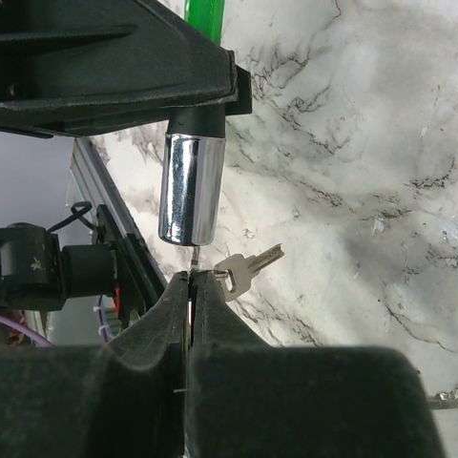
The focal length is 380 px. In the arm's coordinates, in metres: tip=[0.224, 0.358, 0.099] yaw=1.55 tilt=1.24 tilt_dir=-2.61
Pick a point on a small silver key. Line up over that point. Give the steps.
Small silver key: at (239, 269)
Going straight down, the gripper lands at: (231, 278)
Gap right in the picture ~ 0.003 m
Gap up in the picture ~ 0.003 m
Picture right, in the arm's axes = (cos(yaw), sin(yaw)) = (cos(1.55), sin(1.55)) = (0.021, 1.000)
Picture up, in the arm's axes = (-sin(yaw), cos(yaw)) = (-1.000, 0.021)
Move = gap right * picture right + gap up * picture up = 0.003 * (0.021, 1.000) + 0.003 * (-1.000, 0.021) = (-0.003, 0.003) m
Goal = tip + move = (0.224, 0.358) + (-0.003, 0.003) = (0.221, 0.361) m
Length of the move = sqrt((-0.003)**2 + 0.003**2) = 0.004 m
Already lined up (within 0.02 m)? 0.004 < 0.02, so yes
